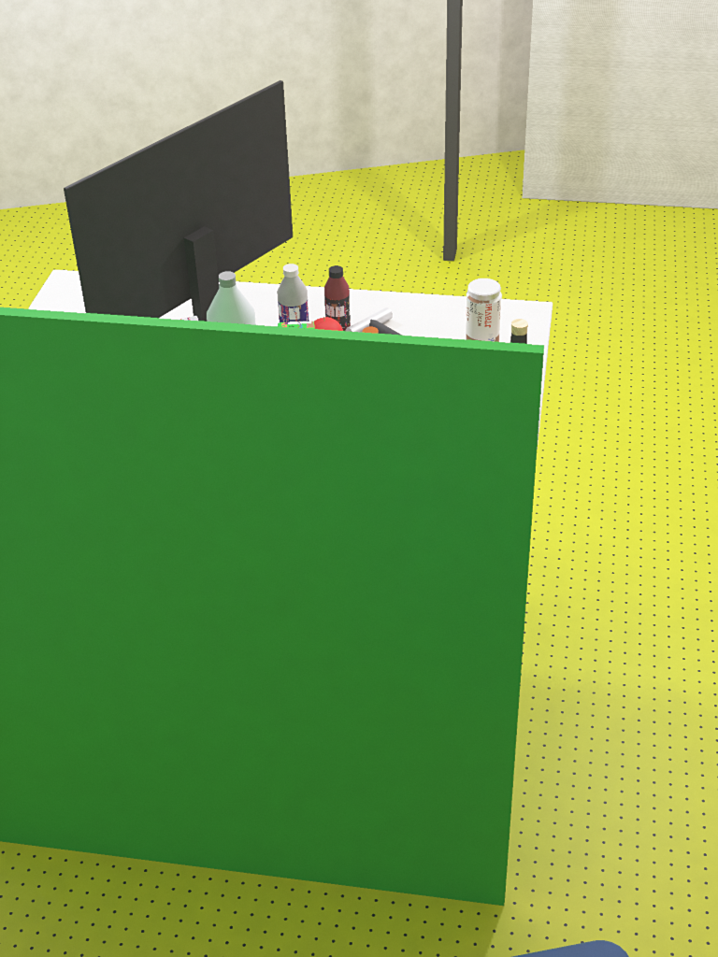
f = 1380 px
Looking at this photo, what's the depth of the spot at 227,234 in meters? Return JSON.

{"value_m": 2.72}

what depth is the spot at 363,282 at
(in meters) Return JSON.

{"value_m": 4.45}

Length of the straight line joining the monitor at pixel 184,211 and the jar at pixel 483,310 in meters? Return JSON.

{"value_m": 0.61}

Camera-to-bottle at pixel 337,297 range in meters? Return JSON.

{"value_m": 2.80}

